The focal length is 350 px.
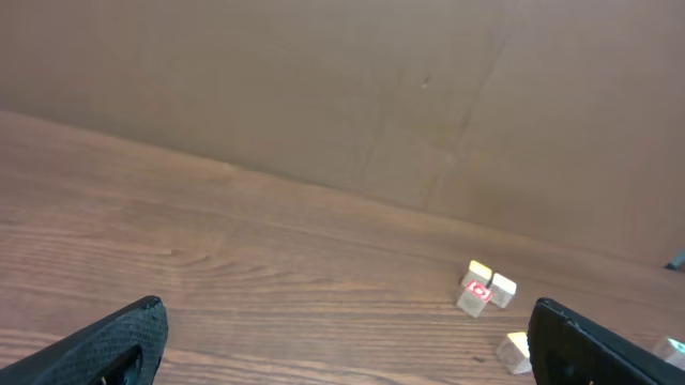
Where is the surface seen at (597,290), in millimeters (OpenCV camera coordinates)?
(458, 175, 620)

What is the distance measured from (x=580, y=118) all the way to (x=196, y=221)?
2.242 ft

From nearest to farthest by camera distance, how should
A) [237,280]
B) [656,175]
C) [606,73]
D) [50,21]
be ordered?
[237,280] → [50,21] → [606,73] → [656,175]

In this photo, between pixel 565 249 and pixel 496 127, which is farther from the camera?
pixel 565 249

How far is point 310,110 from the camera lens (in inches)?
23.26

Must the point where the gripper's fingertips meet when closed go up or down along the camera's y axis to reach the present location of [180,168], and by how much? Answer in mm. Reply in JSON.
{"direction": "up", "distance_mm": 72}

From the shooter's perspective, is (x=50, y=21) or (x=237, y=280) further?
(x=50, y=21)

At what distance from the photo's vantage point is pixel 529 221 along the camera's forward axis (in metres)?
0.738

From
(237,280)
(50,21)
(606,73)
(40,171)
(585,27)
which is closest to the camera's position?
(237,280)

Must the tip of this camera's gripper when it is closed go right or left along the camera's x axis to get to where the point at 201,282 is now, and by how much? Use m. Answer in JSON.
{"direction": "left", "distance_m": 0.144}

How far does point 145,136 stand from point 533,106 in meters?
0.686

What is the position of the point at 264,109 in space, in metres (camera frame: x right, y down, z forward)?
(-0.133, -0.141, 0.584)

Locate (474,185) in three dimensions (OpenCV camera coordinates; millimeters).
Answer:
(258, -15, 685)

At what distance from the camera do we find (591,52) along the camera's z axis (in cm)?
58.9

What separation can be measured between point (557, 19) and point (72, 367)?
2.323 feet

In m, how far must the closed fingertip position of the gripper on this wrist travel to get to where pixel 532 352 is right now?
0.050

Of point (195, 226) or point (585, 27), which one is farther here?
point (585, 27)

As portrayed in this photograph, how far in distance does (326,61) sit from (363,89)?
0.245 feet

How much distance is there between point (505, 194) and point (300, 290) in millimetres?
501

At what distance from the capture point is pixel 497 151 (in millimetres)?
658

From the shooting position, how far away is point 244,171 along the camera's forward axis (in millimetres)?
599

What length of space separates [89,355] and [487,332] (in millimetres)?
449

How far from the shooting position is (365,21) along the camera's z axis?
1.754ft

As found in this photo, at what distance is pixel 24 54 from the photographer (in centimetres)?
52.6

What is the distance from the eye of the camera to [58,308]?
0.281 m

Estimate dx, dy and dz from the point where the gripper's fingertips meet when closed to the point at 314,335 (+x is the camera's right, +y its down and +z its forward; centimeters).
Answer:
(-2.8, 10.6, 24.5)

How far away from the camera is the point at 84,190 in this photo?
16.48 inches
